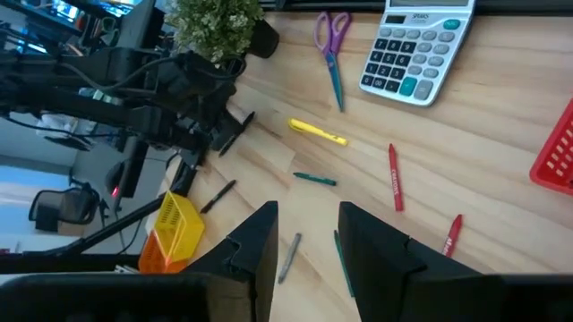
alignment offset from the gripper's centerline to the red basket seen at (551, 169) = 20.9 cm right, 3.2 cm down
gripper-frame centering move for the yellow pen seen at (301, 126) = 1.8 cm right, 6.1 cm down
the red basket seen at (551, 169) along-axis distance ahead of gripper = 12.3 cm
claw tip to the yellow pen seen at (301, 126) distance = 40.1 cm
